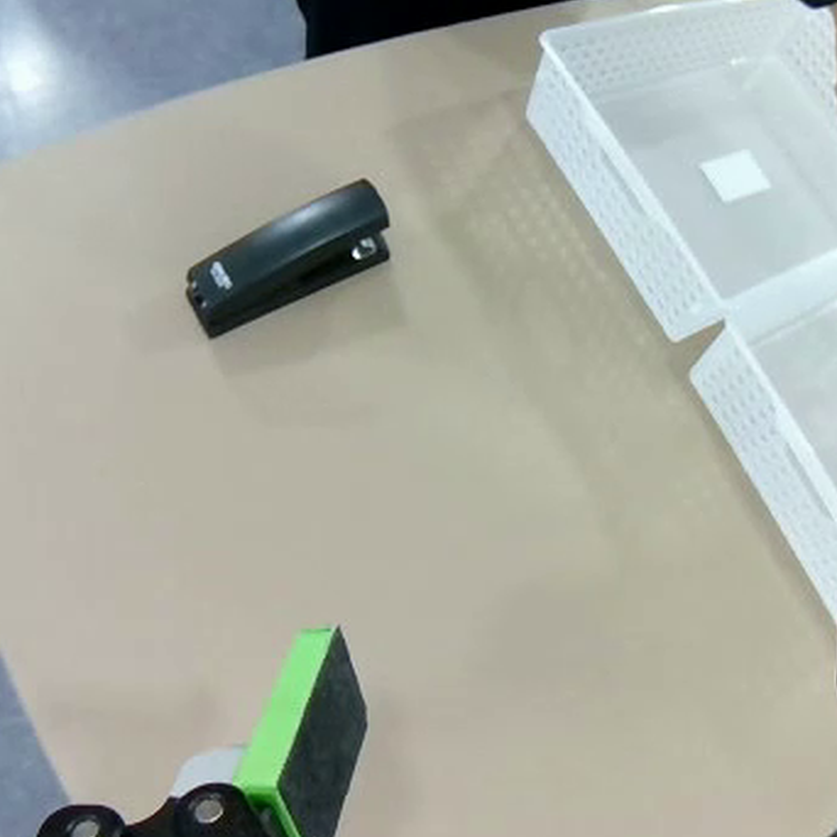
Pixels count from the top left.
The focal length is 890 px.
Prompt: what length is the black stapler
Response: 0.119 m

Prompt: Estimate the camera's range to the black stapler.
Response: 0.460 m

